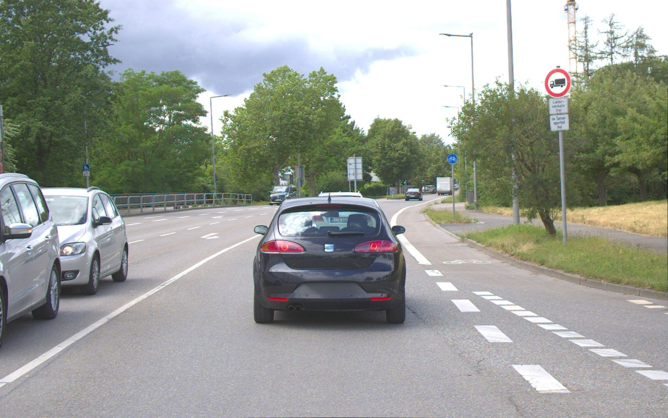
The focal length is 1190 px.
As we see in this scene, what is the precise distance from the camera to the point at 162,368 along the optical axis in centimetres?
1019

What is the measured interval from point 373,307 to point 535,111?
1394cm

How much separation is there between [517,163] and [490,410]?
58.1 ft

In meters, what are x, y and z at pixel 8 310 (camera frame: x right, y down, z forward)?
(-3.09, 1.00, 11.40)

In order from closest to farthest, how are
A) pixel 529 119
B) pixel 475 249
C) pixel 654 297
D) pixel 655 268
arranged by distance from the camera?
pixel 654 297, pixel 655 268, pixel 529 119, pixel 475 249

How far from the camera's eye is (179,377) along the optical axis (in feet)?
32.0

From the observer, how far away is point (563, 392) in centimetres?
910

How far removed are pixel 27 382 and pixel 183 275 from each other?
38.4 feet

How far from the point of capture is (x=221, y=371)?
1010 cm

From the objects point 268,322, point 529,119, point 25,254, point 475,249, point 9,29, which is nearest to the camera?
point 25,254

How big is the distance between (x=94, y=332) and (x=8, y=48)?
2358 inches

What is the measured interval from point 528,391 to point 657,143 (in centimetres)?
3855

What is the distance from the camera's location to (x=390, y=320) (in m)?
13.0

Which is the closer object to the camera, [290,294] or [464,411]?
[464,411]

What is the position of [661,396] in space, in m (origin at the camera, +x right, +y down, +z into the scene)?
(2.46, 1.42, 8.87)

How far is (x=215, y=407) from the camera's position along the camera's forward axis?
335 inches

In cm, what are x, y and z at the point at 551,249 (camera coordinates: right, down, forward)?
(445, 89, 2410)

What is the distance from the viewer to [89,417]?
8.18m

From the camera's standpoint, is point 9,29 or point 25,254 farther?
point 9,29

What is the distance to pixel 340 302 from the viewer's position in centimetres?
1244

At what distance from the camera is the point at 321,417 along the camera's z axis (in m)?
8.07

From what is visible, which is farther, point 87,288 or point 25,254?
point 87,288

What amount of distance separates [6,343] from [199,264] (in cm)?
1317
